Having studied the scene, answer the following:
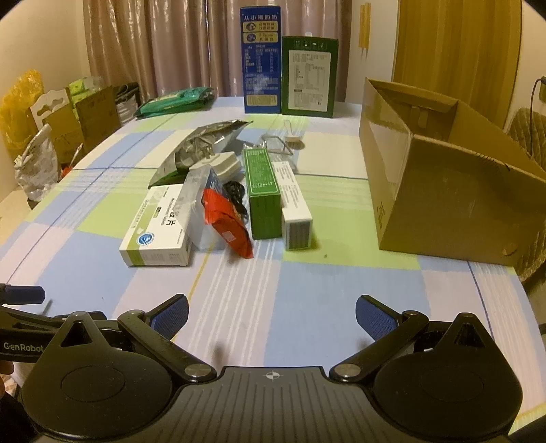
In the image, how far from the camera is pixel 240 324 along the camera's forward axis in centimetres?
19.9

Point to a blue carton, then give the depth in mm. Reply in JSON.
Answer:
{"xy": [261, 61], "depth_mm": 483}

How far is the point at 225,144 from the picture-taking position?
38.4cm

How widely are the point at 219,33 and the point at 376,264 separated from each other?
1543 millimetres

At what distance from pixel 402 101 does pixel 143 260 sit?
510 millimetres

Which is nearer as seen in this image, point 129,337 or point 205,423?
point 205,423

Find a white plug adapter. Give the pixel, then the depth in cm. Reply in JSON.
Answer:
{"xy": [222, 164], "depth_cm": 32.9}

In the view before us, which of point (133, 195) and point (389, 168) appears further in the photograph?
point (133, 195)

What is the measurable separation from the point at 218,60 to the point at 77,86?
0.856 m

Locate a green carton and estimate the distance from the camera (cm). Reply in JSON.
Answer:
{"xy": [309, 77], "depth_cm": 49.1}

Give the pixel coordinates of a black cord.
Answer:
(235, 193)

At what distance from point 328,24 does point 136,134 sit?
1.227m

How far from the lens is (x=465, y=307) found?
195mm

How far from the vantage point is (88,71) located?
4.069 ft

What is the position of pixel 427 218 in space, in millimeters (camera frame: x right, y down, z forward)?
(151, -17, 214)

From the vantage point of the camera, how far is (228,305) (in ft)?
0.697

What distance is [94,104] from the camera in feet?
3.058

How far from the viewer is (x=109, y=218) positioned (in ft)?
0.993

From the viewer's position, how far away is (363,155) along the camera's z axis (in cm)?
40.6

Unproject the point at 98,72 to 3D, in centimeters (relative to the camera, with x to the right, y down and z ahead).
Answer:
(-129.6, -122.3, 128.1)

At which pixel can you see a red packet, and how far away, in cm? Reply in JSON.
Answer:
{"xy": [227, 222], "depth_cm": 23.2}

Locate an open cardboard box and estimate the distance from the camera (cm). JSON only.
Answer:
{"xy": [444, 191], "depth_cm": 18.9}

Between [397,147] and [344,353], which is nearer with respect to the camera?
[344,353]
